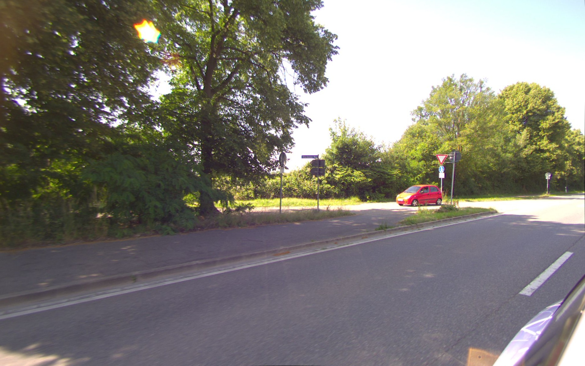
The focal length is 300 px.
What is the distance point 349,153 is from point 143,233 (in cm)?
2136

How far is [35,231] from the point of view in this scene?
265 inches

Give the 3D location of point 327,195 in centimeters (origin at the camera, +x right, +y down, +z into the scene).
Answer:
(331, 130, 2571)

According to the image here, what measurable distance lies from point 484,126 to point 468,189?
22.8ft

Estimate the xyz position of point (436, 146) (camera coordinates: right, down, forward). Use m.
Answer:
(15.72, -3.38, 32.10)

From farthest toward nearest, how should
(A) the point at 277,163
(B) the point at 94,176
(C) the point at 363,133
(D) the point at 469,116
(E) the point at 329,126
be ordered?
(D) the point at 469,116, (C) the point at 363,133, (E) the point at 329,126, (A) the point at 277,163, (B) the point at 94,176

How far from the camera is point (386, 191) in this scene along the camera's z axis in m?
27.7

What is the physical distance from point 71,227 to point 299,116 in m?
8.84

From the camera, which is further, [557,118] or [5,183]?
[557,118]

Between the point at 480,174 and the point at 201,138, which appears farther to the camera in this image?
the point at 480,174

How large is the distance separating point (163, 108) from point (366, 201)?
19519 mm

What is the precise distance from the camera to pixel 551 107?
45111mm

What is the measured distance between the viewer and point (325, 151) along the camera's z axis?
89.6 ft

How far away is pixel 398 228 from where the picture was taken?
9688mm

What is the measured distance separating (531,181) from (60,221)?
60.7 m

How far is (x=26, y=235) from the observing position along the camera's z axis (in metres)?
7.14

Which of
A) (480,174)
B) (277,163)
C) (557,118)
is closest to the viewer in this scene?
(277,163)

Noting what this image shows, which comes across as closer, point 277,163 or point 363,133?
point 277,163

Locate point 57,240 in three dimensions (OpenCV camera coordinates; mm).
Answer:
(-4921, 1253, 6427)

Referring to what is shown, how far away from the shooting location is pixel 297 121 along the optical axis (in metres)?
12.6

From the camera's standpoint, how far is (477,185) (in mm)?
36928

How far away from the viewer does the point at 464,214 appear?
13.4 m

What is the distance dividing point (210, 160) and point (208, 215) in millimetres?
2801
